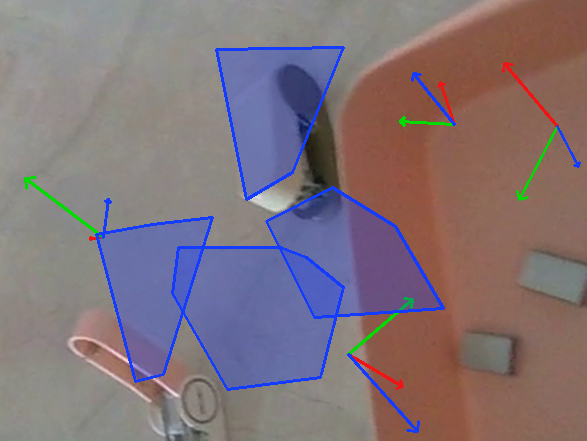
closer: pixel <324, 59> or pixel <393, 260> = pixel <393, 260>
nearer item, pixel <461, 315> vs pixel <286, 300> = pixel <461, 315>
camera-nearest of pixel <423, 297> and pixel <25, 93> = pixel <423, 297>
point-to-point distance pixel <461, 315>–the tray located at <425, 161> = 58 millimeters
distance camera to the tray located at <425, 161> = 271 millimeters
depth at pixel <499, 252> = 248 millimeters
